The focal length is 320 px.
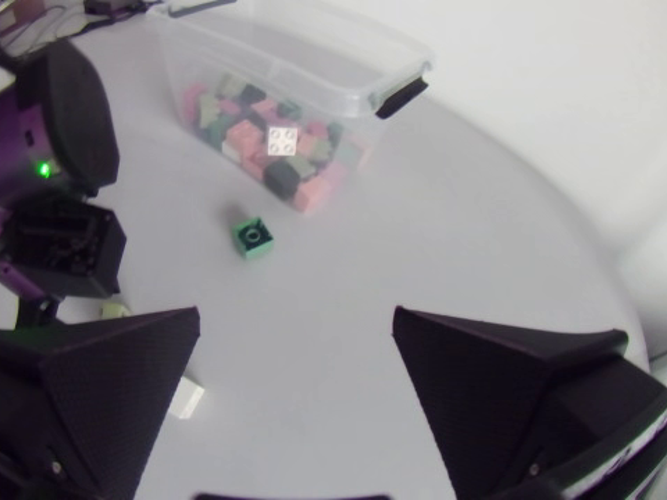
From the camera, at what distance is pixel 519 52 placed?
406mm

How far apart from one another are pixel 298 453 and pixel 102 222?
23.0 cm

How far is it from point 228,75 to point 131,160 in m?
0.20

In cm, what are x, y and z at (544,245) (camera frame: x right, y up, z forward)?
(34.3, 0.3, 43.0)

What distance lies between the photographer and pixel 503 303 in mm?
354

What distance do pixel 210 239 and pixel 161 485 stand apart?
0.816ft

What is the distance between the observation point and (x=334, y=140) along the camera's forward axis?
0.786ft

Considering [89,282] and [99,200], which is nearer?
[89,282]

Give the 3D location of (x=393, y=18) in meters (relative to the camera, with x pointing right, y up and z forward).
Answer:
(0.128, 0.435, 0.477)

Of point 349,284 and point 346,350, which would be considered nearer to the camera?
point 346,350

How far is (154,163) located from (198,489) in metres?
0.36

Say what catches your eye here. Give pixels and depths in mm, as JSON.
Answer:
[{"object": "dark green brick", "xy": [254, 236], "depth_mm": 306}]

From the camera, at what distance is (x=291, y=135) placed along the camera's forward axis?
0.26 metres

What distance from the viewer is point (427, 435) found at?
10.15 inches

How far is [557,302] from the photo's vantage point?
0.38 m

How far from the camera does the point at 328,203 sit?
366mm

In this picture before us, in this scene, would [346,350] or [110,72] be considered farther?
[110,72]

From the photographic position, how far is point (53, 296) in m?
0.13
